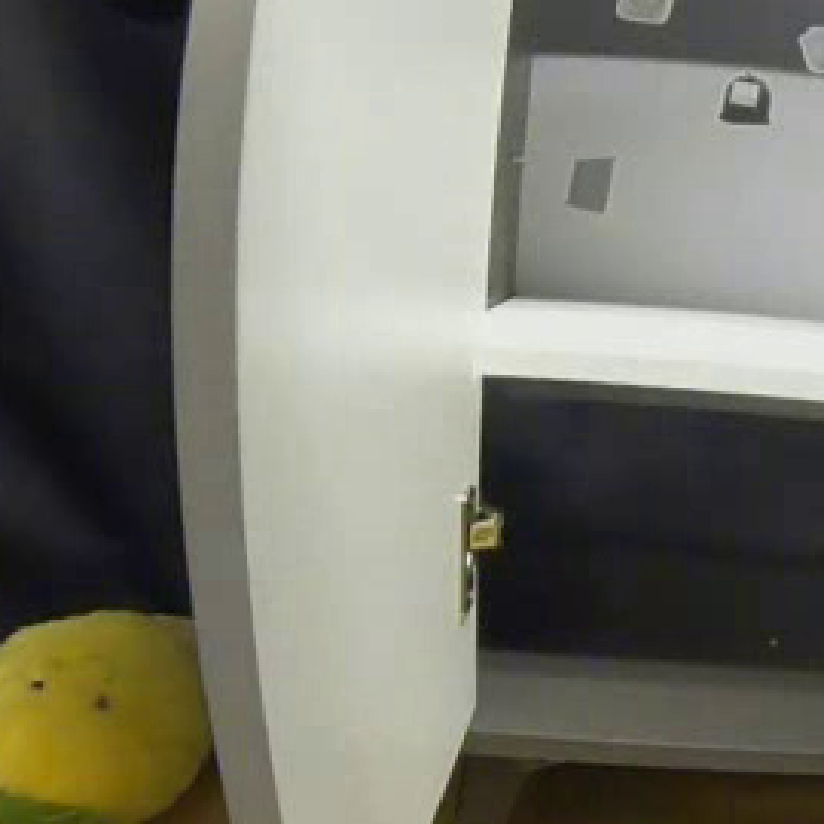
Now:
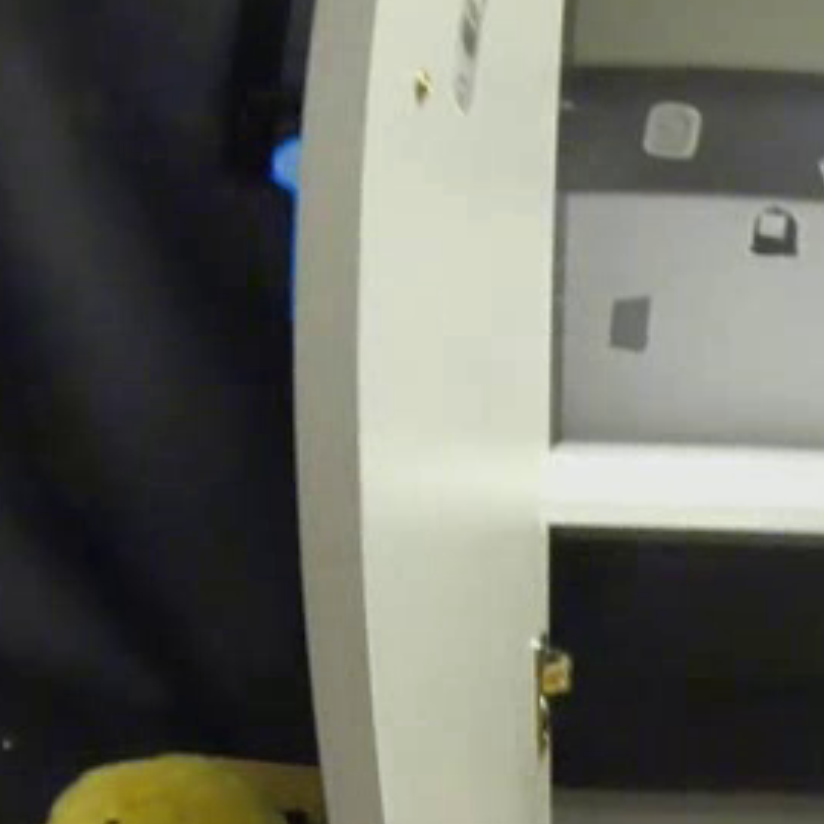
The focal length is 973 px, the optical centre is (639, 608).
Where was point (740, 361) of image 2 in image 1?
[701, 227]
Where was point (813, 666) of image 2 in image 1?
[758, 544]
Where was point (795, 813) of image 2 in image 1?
[726, 690]
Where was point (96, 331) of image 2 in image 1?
[46, 191]
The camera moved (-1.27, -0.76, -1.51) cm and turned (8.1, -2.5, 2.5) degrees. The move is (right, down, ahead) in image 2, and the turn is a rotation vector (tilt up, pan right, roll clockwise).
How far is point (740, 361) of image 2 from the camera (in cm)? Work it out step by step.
Same point in image 1: (701, 227)
Lens distortion: too large to triangulate
Estimated depth ≈ 68.2 cm
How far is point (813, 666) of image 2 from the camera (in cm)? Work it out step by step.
Same point in image 1: (758, 544)
Lens distortion: too large to triangulate
Estimated depth ≈ 74.2 cm
